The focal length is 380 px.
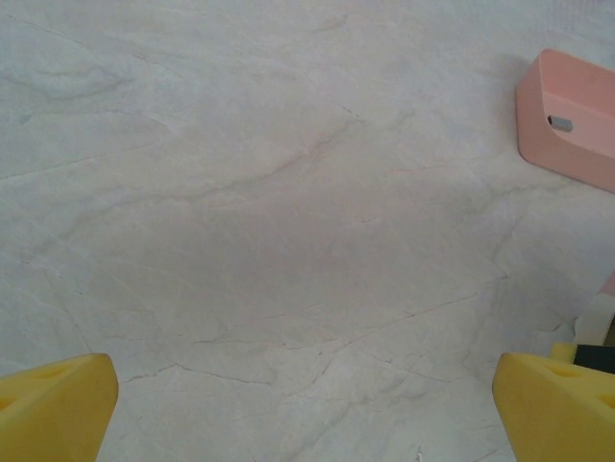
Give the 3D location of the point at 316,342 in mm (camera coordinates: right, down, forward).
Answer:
(10, 74, 254)

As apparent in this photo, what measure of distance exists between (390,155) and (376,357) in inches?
6.96

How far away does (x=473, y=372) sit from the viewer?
269 mm

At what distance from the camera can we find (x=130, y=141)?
0.945ft

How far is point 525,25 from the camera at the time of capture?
1.590 ft

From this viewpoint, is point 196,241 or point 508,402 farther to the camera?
point 196,241

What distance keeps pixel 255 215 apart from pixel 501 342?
0.209m

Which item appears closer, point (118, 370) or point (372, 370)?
point (118, 370)

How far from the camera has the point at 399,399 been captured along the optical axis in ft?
0.818

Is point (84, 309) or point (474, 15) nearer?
point (84, 309)

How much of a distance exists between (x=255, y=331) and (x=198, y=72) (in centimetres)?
23.0

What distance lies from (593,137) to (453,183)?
0.210 metres

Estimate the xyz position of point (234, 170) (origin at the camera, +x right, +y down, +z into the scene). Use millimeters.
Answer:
(-53, -48, 297)

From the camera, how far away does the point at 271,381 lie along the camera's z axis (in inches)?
9.34

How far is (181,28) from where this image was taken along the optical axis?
0.350 metres

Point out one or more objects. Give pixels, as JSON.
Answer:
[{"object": "tray", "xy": [577, 144]}]

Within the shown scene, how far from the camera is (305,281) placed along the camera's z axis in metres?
0.271

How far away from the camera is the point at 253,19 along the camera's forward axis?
377 millimetres
